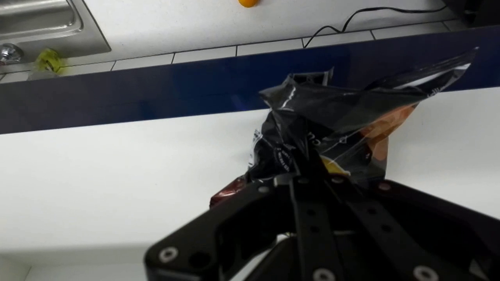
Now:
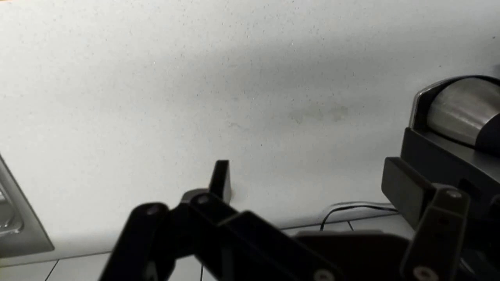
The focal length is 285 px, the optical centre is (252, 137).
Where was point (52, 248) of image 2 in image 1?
[109, 49]
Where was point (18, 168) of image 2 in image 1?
out of view
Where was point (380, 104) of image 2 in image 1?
out of view
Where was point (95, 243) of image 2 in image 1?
[144, 45]
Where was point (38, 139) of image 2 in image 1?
out of view
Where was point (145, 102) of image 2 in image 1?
out of view
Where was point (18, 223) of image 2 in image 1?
[78, 21]
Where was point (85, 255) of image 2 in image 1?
[137, 58]
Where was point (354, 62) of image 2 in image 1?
out of view
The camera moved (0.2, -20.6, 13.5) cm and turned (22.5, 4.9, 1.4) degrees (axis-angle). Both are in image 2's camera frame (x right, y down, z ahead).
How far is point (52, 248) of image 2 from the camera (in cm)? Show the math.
Same point in image 1: (109, 49)
Lens distortion: small
With the camera's turn undone = (109, 49) rotated by (-22.5, -4.9, -1.4) degrees = (83, 166)
Shift in y = 166 − 248 = -82 px
Pixels from centre = 166 − 137 = 29 px
Depth = (focal length × move down − pixels from centre × move ahead) / shift = (285 × (-20.6) − 29 × 13.5) / (-82) = (-5871 − 391.5) / (-82) = -6262.5 / (-82) = 76.4 cm
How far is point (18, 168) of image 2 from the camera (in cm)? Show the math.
Same point in image 1: out of view, so can't triangulate
Depth ≈ 65.0 cm
